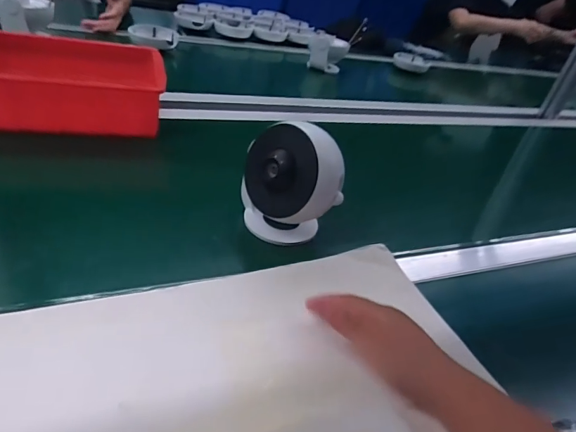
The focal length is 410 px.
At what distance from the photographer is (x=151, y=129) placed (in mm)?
613

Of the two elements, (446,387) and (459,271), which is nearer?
(446,387)

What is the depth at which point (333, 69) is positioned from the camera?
1.123 meters

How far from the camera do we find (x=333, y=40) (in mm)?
1075

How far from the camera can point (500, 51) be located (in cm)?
230.3

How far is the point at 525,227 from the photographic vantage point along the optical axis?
3.979ft

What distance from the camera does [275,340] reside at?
0.379 meters

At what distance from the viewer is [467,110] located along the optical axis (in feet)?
3.624

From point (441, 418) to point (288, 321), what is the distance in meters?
0.151

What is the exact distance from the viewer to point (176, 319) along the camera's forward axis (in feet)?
1.254

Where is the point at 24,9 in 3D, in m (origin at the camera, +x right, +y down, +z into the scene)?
(-0.531, -0.416, 0.811)

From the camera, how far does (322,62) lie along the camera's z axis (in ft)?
3.557

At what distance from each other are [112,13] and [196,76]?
0.275 metres

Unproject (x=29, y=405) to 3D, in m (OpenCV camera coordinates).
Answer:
(-0.183, 0.134, 0.284)

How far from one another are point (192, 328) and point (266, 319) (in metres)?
0.071

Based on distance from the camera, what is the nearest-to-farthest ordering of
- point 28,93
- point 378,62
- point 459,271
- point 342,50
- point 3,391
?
1. point 3,391
2. point 459,271
3. point 28,93
4. point 342,50
5. point 378,62

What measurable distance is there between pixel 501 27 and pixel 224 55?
1.066m

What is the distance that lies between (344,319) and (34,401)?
23.5 cm

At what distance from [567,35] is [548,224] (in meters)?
0.842

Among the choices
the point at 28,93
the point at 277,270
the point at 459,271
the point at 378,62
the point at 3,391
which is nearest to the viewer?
the point at 3,391

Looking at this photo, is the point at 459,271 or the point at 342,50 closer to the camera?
the point at 459,271

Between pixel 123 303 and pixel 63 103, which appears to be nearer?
pixel 123 303

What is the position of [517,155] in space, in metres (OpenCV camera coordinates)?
(0.668, -0.177, 1.200)
